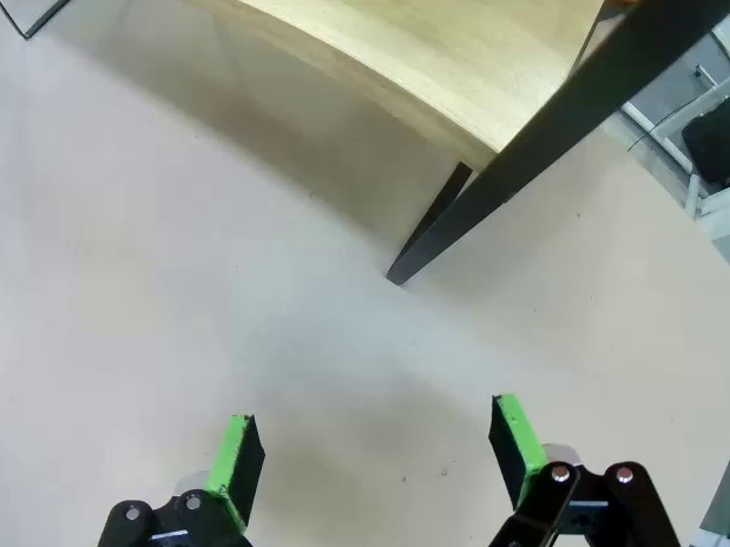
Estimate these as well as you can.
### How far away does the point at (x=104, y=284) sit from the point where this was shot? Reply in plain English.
0.239 m or so.

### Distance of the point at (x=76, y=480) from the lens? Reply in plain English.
It's 0.211 m away.

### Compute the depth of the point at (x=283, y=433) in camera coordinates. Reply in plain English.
Its depth is about 0.238 m.

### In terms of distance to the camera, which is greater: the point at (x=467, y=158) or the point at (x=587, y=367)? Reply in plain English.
I think the point at (x=587, y=367).

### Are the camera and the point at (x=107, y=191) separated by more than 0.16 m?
Yes

